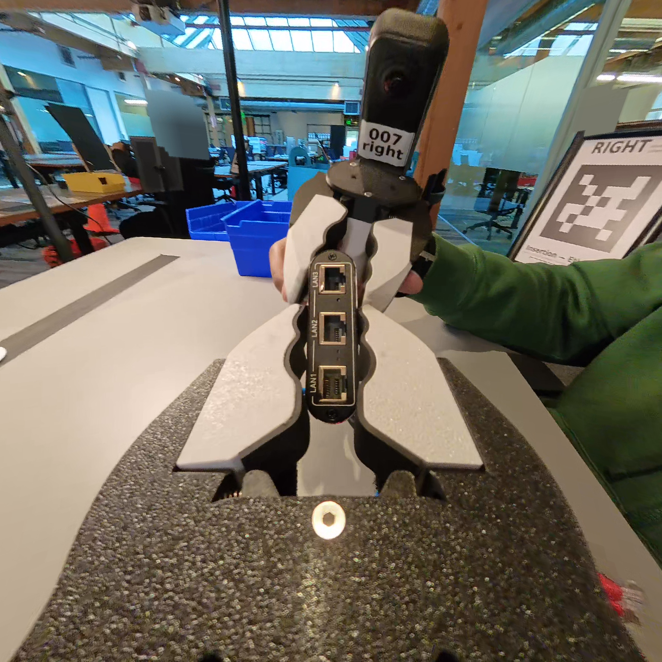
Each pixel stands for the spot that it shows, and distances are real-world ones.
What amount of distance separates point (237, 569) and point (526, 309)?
39.9 cm

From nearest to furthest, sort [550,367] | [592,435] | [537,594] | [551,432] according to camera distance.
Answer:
[537,594] → [551,432] → [592,435] → [550,367]

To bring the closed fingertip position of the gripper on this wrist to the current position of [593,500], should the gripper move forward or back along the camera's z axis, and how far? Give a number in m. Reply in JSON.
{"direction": "forward", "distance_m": 0.058}

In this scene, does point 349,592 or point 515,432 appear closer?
point 349,592

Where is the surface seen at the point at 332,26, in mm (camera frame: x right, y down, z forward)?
(22, -5436, 4951)

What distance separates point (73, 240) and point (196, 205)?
0.97 m

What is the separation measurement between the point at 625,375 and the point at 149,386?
0.49m

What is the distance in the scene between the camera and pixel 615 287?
327 millimetres

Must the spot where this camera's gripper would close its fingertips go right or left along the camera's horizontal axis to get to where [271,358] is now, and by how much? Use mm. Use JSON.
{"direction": "left", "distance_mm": 19}

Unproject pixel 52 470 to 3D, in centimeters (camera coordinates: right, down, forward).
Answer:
(-20.7, 10.4, 20.6)

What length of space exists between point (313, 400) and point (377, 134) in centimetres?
19.6

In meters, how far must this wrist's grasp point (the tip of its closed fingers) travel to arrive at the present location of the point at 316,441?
0.14

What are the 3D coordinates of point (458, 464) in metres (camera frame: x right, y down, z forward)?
(0.029, 0.030, 0.062)

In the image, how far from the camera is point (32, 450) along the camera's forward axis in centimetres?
21.9

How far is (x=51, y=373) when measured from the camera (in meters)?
0.29

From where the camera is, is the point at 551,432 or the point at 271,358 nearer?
the point at 271,358

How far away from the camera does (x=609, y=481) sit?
9.62 inches

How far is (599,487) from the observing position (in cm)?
21.0

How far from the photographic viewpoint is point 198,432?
0.07m

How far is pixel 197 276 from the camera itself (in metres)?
0.52

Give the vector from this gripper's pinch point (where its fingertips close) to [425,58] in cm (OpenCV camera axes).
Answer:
(5.2, -13.9, 0.8)

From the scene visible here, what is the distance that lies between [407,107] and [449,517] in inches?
8.65

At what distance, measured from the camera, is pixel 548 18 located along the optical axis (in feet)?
10.38

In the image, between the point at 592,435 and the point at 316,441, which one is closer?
the point at 316,441

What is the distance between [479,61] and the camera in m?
3.93

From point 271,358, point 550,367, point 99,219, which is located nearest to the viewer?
point 271,358

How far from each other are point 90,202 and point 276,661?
2.37 m
